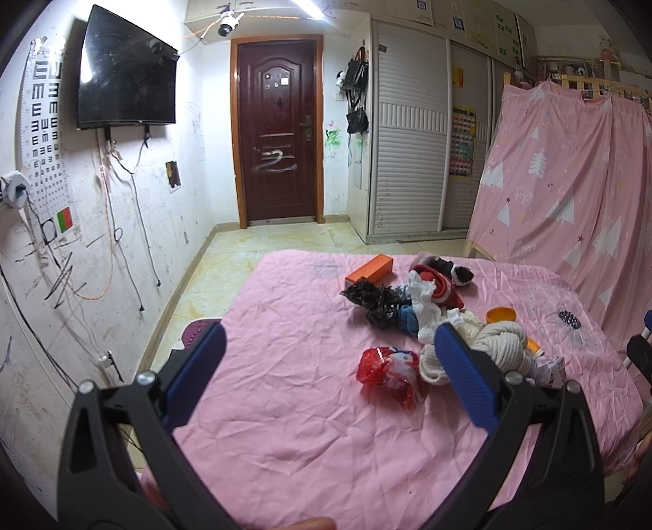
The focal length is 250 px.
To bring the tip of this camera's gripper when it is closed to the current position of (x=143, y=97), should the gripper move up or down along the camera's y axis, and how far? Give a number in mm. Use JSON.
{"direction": "up", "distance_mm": 842}

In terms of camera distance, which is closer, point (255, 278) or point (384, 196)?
point (255, 278)

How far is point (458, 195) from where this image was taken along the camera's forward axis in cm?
222.8

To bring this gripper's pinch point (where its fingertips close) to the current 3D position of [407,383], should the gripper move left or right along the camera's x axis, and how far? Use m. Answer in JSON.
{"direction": "right", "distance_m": 0.063}

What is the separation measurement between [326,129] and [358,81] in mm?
733

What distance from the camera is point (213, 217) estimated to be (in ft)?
8.062

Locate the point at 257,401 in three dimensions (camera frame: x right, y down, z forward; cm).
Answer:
(-6.4, 12.7, 18.9)

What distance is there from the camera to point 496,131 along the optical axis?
4.525 feet

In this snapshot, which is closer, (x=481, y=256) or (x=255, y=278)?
(x=255, y=278)

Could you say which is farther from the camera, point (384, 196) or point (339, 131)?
point (339, 131)

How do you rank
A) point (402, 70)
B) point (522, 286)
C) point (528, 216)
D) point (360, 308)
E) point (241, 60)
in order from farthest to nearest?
point (241, 60), point (402, 70), point (528, 216), point (522, 286), point (360, 308)

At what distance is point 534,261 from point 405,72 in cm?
170.2

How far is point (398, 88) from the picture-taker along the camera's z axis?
5.360 ft

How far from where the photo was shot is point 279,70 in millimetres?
1930

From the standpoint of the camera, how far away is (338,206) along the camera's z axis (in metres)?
2.710

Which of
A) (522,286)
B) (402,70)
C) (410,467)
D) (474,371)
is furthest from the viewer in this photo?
(402,70)

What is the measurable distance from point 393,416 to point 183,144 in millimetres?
2102

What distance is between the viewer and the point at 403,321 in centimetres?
26.8

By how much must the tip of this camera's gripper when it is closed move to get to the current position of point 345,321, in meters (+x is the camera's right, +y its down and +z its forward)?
(0.018, 0.040, 0.159)

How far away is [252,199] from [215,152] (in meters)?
0.644

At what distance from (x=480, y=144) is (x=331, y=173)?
1.597 metres

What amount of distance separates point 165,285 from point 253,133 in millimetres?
1685

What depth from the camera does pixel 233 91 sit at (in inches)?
74.63

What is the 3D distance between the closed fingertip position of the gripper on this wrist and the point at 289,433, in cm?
11.6

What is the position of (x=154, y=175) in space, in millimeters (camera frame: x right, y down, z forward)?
(-1052, -493, 1178)

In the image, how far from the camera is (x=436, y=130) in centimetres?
184.2

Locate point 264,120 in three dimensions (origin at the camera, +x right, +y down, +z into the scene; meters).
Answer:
(-0.647, -1.360, 2.158)
